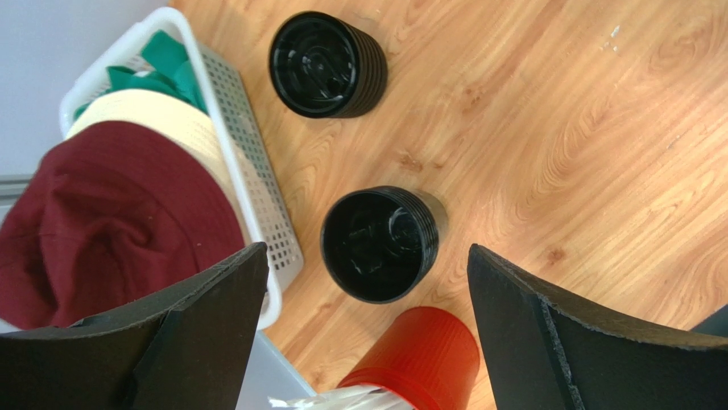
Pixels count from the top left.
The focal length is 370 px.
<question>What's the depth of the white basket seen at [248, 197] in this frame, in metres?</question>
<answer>0.364 metres</answer>
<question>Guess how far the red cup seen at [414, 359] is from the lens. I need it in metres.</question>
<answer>0.309 metres</answer>
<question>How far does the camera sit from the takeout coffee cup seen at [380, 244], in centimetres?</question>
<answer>35.2 centimetres</answer>
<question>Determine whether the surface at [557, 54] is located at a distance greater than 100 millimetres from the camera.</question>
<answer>yep</answer>
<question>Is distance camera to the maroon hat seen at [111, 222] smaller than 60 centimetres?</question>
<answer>yep</answer>
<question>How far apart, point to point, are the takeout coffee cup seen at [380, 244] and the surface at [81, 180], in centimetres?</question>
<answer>26.8 centimetres</answer>
